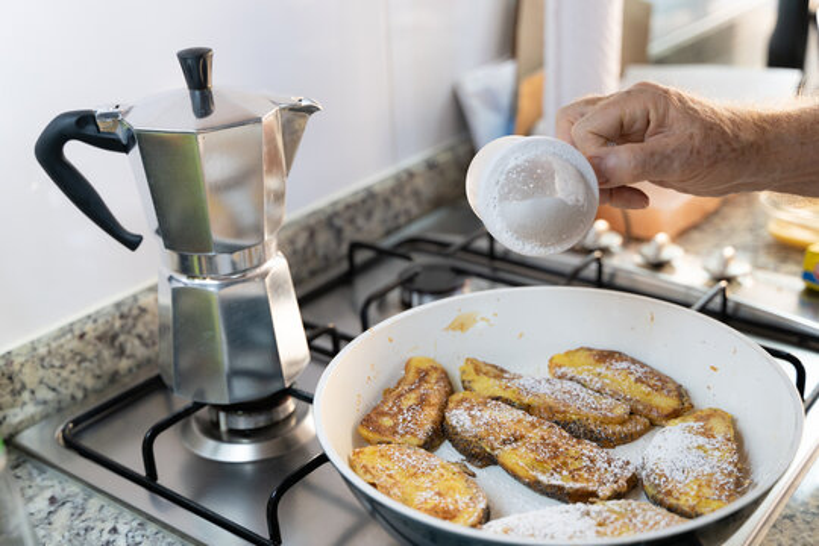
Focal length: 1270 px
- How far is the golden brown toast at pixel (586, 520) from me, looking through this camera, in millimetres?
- 643 mm
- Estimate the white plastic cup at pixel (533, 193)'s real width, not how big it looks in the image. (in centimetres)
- 6.6 cm
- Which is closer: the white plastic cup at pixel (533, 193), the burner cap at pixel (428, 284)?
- The white plastic cup
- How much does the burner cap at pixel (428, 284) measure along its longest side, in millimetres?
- 45 mm
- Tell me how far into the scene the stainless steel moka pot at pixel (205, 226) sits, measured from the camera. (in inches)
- 28.5 in
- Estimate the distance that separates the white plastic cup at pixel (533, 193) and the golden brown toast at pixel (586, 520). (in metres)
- 0.187 m
